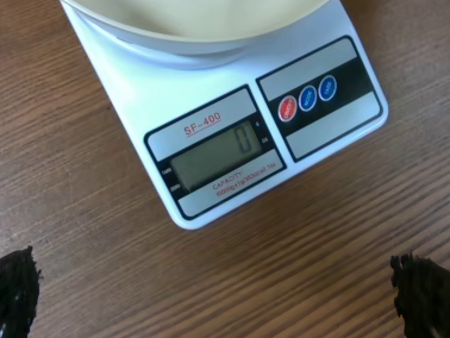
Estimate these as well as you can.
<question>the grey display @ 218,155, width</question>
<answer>Around 2.0 centimetres across.</answer>
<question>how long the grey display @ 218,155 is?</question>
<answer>Around 5.1 centimetres long.</answer>
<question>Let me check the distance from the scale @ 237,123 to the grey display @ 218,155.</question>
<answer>About 2.2 centimetres.</answer>
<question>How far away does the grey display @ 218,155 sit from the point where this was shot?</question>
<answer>Roughly 22.2 centimetres from the viewpoint.</answer>
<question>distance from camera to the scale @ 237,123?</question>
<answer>Looks like 22.4 centimetres.</answer>
